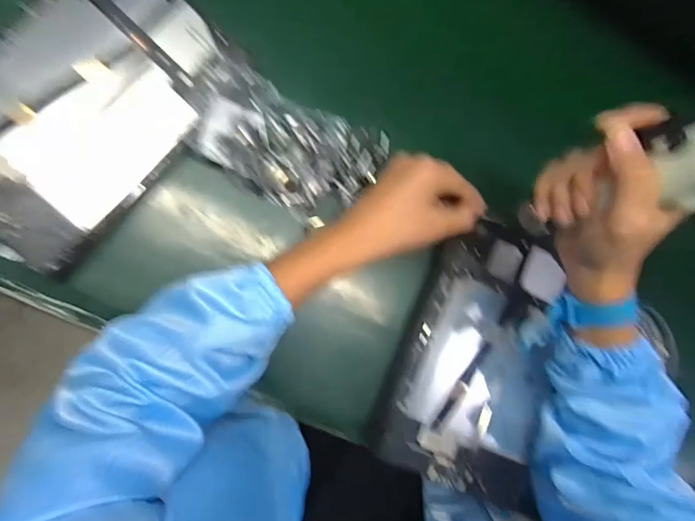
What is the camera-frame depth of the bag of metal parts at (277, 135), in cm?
37.8
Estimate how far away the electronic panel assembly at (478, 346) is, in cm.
41.7
